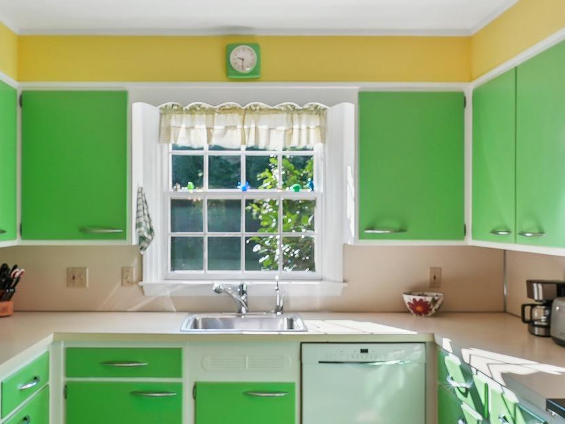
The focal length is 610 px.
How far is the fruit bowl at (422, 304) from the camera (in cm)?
350.0
